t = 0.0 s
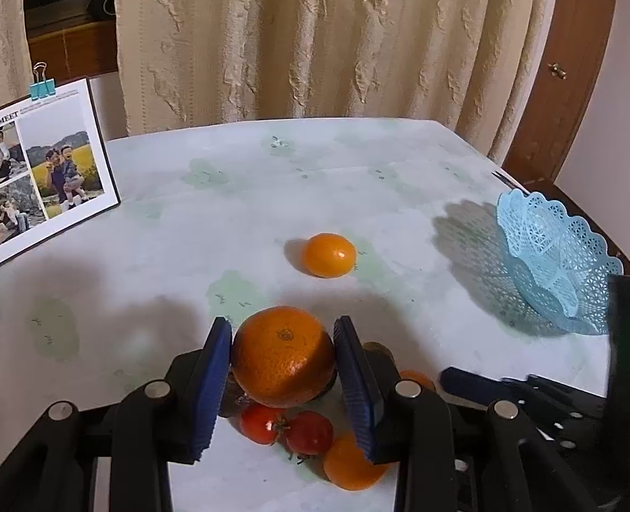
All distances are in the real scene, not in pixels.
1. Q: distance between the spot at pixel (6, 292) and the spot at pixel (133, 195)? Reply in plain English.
A straight line from the spot at pixel (6, 292) to the spot at pixel (133, 195) would be 17.5 cm long.
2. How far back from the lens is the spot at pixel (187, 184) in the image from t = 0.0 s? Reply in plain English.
The distance between the lens and the spot at pixel (187, 184) in the image from t = 0.0 s is 34.9 cm.
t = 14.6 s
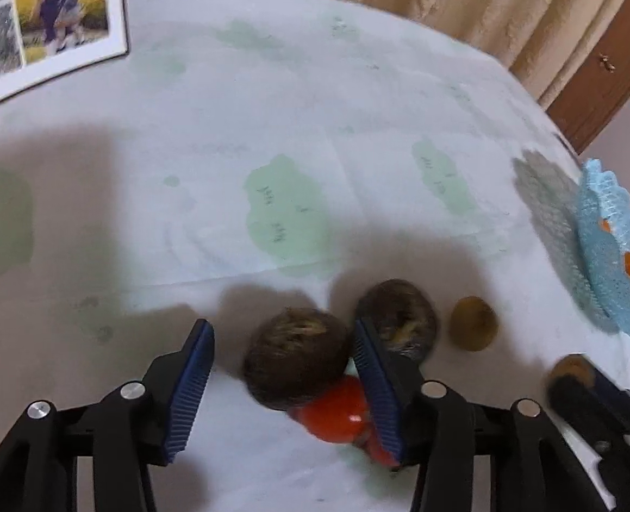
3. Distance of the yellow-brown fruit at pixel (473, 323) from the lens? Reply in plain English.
Measured from the camera, the yellow-brown fruit at pixel (473, 323) is 14.8 cm away.
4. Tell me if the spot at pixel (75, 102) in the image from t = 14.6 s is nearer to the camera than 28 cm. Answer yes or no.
Yes
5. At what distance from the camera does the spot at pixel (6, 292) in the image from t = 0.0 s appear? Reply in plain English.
The spot at pixel (6, 292) in the image from t = 0.0 s lies at roughly 20.5 cm from the camera.
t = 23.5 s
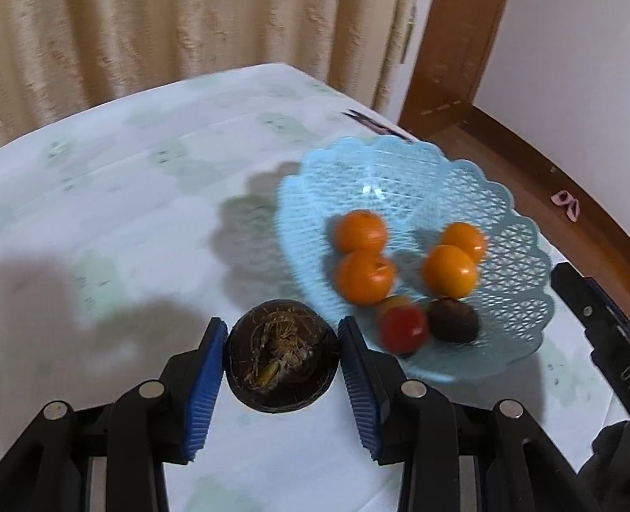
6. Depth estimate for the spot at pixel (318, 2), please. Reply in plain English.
The spot at pixel (318, 2) sits 63.3 cm from the camera.
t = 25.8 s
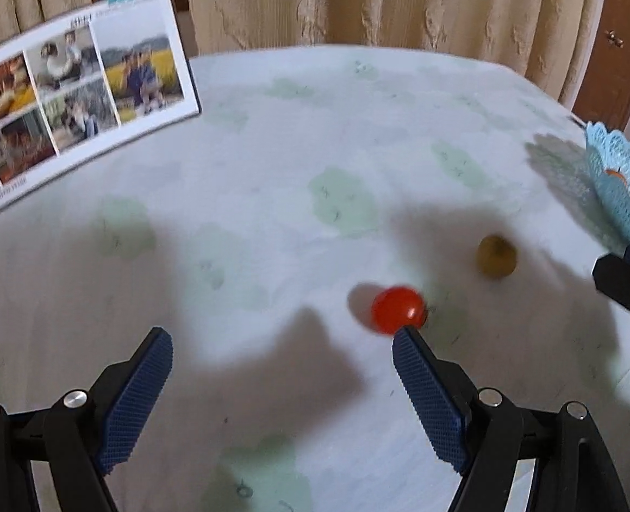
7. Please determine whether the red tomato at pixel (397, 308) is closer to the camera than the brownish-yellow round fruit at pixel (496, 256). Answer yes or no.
Yes
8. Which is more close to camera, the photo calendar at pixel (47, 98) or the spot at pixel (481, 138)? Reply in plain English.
In this photo, of the photo calendar at pixel (47, 98) and the spot at pixel (481, 138), the one closer to the camera is the photo calendar at pixel (47, 98).
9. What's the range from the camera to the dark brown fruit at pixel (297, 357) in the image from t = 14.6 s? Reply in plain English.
Seen from the camera, the dark brown fruit at pixel (297, 357) in the image from t = 14.6 s lies at a depth of 10.5 cm.
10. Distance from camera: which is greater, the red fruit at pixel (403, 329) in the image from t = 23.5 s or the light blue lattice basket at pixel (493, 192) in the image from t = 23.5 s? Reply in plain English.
Depth comparison of the red fruit at pixel (403, 329) in the image from t = 23.5 s and the light blue lattice basket at pixel (493, 192) in the image from t = 23.5 s: the farther is the light blue lattice basket.
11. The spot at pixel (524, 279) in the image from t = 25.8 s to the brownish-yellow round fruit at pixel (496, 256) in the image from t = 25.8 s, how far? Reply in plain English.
The distance from the spot at pixel (524, 279) in the image from t = 25.8 s to the brownish-yellow round fruit at pixel (496, 256) in the image from t = 25.8 s is 3.6 cm.
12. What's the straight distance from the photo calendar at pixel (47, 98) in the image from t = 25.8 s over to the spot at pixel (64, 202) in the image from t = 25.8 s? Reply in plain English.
The estimated distance from the spot at pixel (64, 202) in the image from t = 25.8 s to the photo calendar at pixel (47, 98) in the image from t = 25.8 s is 9.9 cm.
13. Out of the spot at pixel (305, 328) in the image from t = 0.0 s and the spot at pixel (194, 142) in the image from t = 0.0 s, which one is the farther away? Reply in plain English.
Comparing the spot at pixel (305, 328) in the image from t = 0.0 s with the spot at pixel (194, 142) in the image from t = 0.0 s, the object at greater depth is the spot at pixel (194, 142) in the image from t = 0.0 s.
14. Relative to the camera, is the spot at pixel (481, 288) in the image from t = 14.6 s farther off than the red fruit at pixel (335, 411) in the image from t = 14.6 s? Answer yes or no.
Yes
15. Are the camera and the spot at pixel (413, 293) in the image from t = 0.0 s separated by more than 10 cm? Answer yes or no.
Yes
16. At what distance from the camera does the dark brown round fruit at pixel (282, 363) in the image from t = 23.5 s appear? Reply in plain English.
The estimated depth of the dark brown round fruit at pixel (282, 363) in the image from t = 23.5 s from the camera is 10.5 cm.
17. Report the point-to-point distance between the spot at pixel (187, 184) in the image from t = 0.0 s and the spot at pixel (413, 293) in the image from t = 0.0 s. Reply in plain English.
The spot at pixel (187, 184) in the image from t = 0.0 s and the spot at pixel (413, 293) in the image from t = 0.0 s are 26.4 cm apart.
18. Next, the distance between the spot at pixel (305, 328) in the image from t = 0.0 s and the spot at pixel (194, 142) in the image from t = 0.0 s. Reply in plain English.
From the spot at pixel (305, 328) in the image from t = 0.0 s to the spot at pixel (194, 142) in the image from t = 0.0 s it is 35.5 cm.
